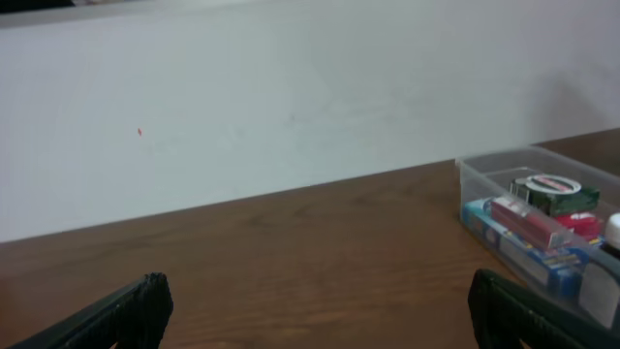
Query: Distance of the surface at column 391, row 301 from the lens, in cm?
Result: 36.0cm
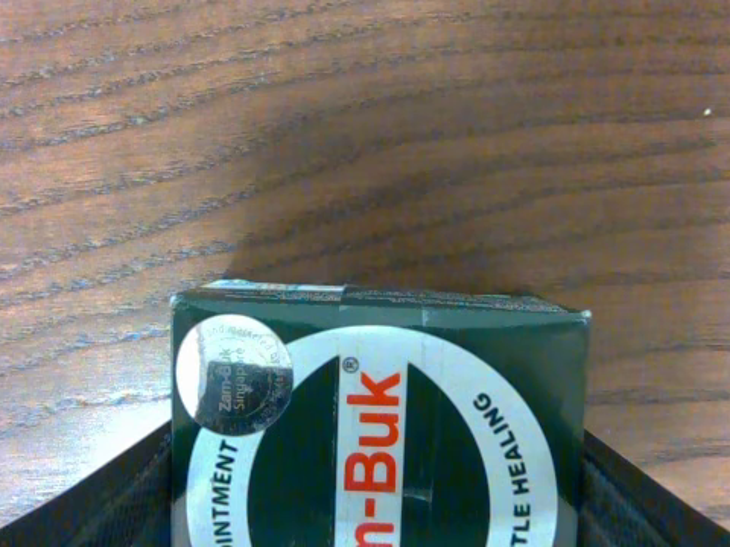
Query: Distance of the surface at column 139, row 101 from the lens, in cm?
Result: 9.3cm
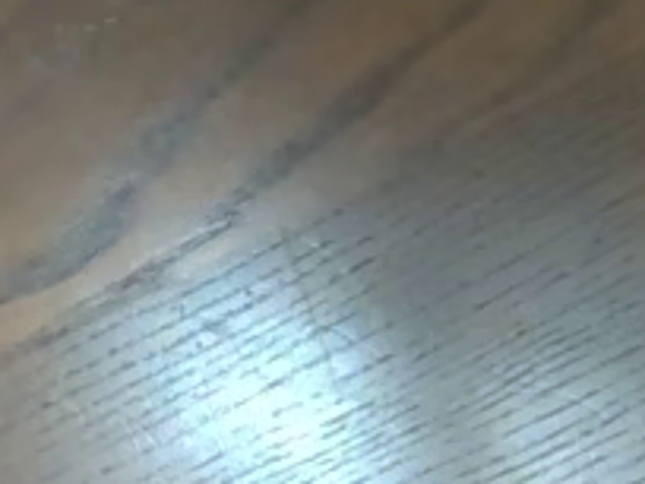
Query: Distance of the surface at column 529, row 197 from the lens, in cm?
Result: 23.8cm
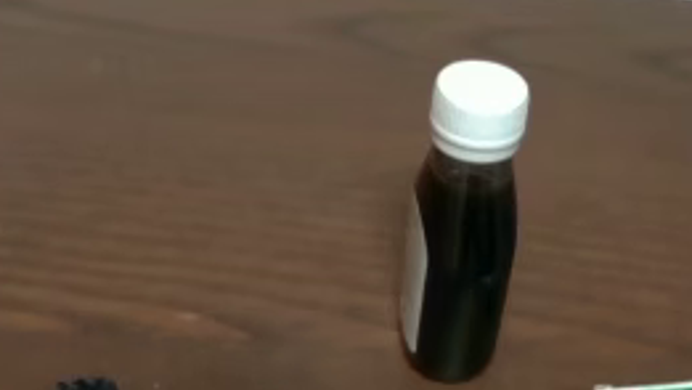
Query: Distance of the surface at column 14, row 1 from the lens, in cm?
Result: 54.2cm
